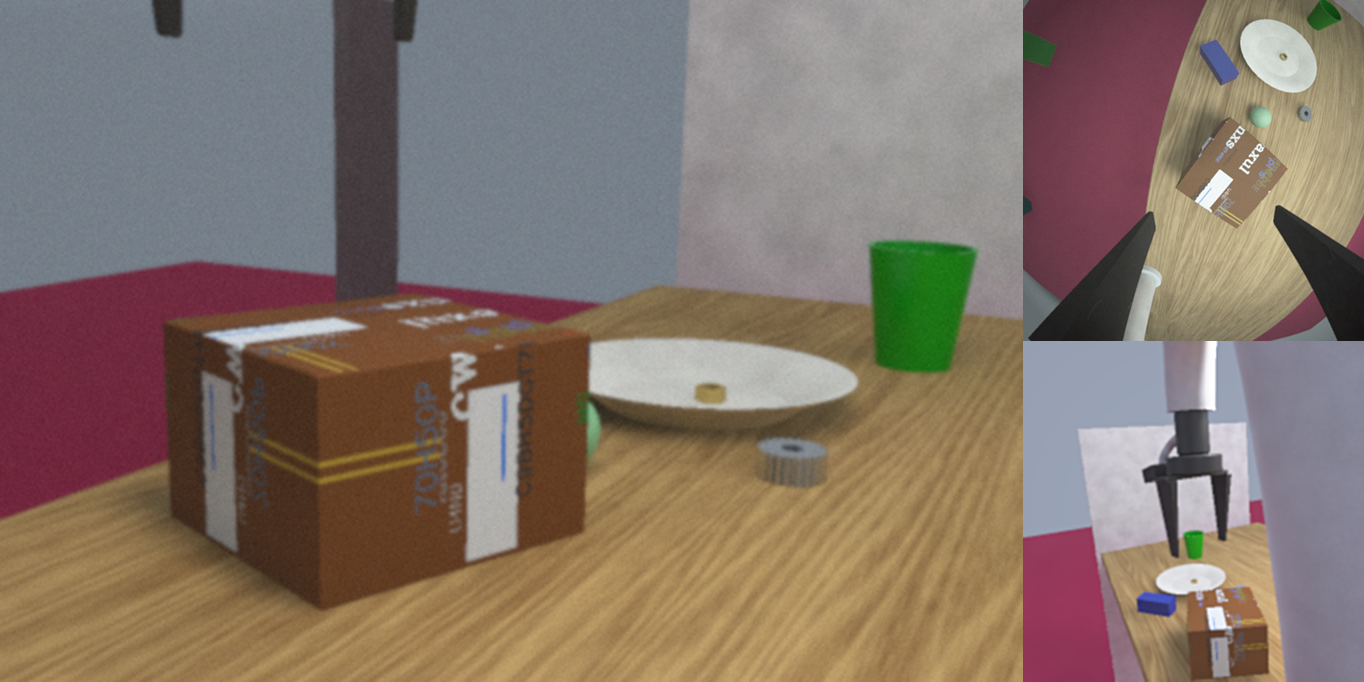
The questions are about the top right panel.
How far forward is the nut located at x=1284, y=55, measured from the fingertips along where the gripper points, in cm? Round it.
about 19 cm
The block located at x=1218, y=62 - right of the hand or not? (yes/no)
yes
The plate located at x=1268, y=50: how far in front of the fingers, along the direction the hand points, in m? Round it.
about 0.19 m
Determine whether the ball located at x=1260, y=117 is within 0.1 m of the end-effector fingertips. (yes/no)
no
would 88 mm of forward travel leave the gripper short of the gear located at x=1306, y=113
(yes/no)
yes
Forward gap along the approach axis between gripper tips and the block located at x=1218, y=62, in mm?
about 163 mm
